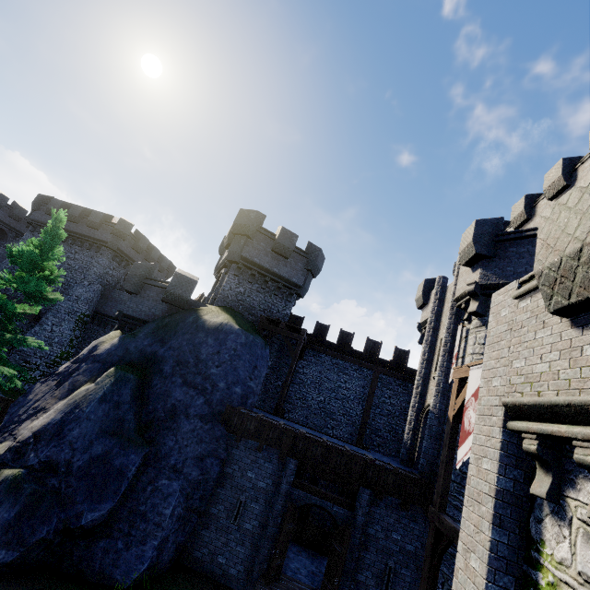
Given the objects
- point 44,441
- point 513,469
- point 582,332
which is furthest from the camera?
point 44,441

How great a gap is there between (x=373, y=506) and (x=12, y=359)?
30.3 m

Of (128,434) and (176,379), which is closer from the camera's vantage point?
(128,434)

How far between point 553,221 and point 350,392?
16.8 m

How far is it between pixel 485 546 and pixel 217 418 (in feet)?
34.3

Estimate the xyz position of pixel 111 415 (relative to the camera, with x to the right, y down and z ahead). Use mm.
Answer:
(-7019, 4591, 11258)

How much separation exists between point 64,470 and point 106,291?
24126 millimetres

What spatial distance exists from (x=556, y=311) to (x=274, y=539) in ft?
40.7

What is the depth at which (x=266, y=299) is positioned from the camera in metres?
19.9

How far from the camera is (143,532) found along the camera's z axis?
10.1 meters

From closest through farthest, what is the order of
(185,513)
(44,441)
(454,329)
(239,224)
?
(44,441)
(185,513)
(454,329)
(239,224)

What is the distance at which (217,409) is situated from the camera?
13.0m

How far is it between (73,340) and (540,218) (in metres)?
33.4

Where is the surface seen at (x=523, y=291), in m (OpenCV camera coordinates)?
(4.37, -0.06, 5.66)

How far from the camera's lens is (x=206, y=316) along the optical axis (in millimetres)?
16281

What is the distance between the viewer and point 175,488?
11062 mm

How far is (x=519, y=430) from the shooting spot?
16.0 feet

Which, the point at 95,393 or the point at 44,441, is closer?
the point at 44,441

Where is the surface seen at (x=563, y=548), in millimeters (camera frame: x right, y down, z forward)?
(3635, 3423, 3990)

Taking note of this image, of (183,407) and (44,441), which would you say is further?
(183,407)

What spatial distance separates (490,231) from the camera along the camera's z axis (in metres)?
13.5

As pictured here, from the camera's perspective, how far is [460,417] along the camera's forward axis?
9359 millimetres

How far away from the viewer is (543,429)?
4367mm
